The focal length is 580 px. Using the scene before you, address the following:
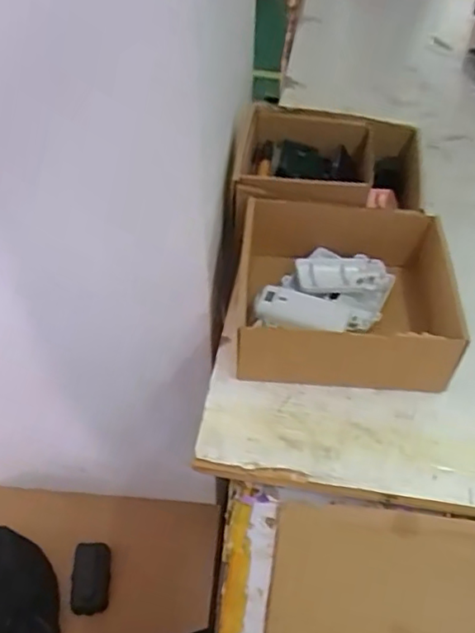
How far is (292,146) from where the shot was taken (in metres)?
0.757

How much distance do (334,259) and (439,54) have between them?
0.580 meters

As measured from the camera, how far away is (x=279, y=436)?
50.2cm

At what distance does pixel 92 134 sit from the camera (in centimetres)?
59.6

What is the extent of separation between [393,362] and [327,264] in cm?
16.5

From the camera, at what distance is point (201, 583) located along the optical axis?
2.616ft

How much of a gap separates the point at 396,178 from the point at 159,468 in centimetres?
48.4

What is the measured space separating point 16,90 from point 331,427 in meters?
0.408

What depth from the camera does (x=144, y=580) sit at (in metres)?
0.802

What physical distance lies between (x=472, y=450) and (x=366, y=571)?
6.08 inches

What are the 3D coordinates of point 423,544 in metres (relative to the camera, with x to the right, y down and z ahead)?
(0.157, 0.193, 0.441)

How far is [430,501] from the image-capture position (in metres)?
0.458

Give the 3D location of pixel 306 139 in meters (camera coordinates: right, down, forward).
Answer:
(0.088, -0.189, 0.764)

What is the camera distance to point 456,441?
502 millimetres

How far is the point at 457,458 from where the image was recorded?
48.7 cm

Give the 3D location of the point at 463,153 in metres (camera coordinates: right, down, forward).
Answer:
(0.310, -0.199, 0.846)

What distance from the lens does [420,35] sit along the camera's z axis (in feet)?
3.596
